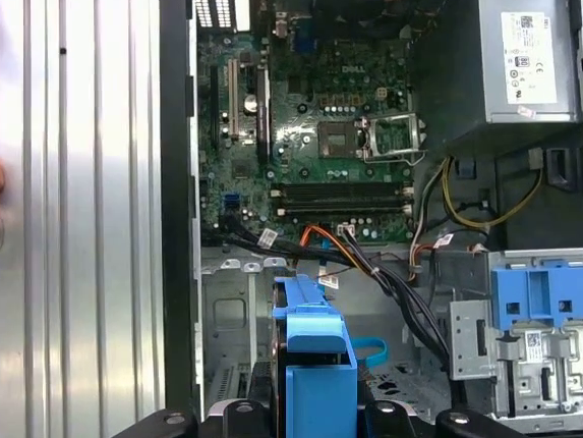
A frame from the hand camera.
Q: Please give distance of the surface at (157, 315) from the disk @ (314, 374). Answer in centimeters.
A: 37.4 cm
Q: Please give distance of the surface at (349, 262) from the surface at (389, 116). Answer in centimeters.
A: 17.4 cm
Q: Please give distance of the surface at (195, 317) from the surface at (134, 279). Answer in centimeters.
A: 19.4 cm
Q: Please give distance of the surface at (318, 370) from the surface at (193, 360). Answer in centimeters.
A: 19.6 cm
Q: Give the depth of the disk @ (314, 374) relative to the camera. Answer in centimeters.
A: 11.7 cm
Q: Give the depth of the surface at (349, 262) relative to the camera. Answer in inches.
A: 16.0 in
